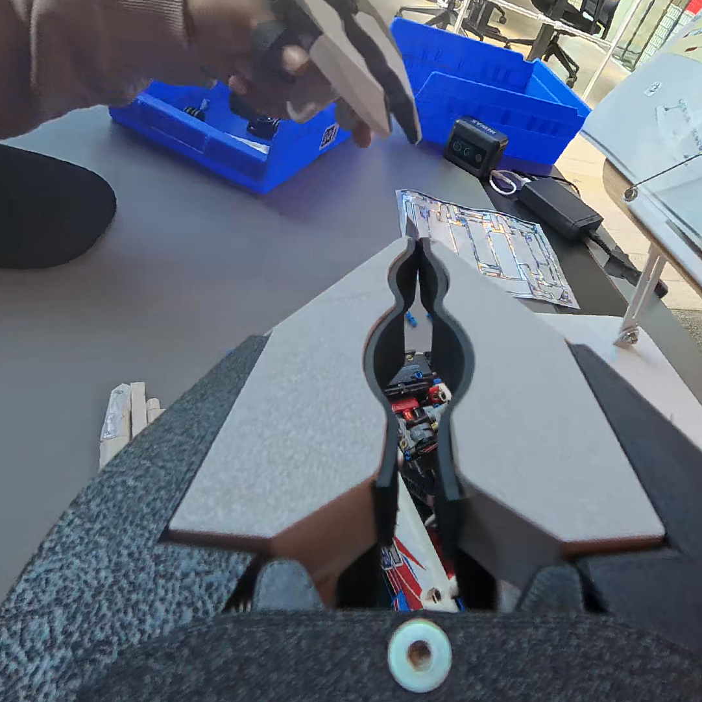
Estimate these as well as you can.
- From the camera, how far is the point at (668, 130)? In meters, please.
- 0.374 meters
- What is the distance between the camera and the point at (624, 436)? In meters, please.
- 0.074 meters
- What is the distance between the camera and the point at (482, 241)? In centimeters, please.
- 59.0 centimeters
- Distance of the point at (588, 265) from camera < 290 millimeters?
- no
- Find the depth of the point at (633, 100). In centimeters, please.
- 41.4 centimeters
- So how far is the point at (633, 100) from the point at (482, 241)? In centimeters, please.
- 22.1 centimeters
